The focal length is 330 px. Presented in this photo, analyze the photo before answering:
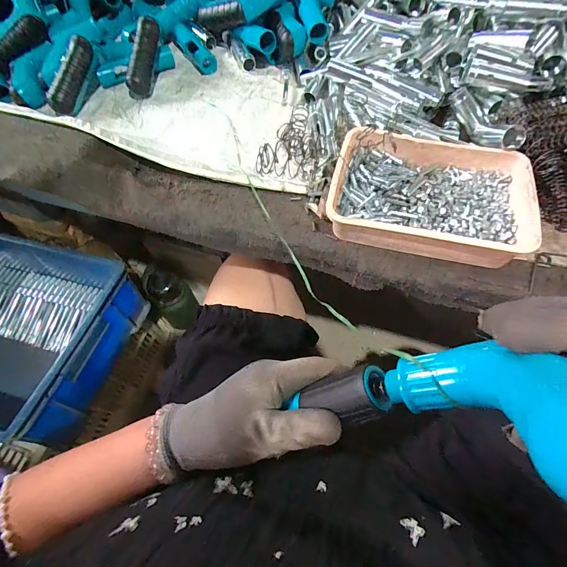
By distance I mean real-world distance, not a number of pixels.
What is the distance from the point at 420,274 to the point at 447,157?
14.9 centimetres

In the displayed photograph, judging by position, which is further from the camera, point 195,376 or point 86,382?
point 86,382

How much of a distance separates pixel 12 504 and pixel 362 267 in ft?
1.190

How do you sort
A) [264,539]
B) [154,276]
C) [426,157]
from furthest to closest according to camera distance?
[154,276] > [426,157] > [264,539]

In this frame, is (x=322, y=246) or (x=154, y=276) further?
(x=154, y=276)

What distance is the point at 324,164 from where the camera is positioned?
0.416 metres

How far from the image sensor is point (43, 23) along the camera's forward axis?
0.501 meters

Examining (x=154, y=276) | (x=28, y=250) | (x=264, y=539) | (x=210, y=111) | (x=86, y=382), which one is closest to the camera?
(x=264, y=539)

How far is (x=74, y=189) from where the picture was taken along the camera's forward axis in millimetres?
387

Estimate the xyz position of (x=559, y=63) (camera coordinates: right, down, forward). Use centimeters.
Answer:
(34.6, -27.6, 41.6)

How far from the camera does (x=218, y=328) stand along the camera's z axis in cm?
44.7

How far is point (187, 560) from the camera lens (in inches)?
6.96

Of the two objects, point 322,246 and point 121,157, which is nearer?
point 322,246

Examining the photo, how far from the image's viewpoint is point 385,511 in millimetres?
275

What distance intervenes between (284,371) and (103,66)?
0.541m

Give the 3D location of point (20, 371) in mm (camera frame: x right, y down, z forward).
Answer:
(-749, 251, 945)

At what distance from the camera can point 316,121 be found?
1.447 feet

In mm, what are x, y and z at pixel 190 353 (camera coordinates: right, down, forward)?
(-121, 92, 434)

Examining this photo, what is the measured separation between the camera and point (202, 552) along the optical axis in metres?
0.182

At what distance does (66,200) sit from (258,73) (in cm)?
34.8

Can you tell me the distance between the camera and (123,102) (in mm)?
492

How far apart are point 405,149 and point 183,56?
1.367ft

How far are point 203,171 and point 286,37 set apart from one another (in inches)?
10.04
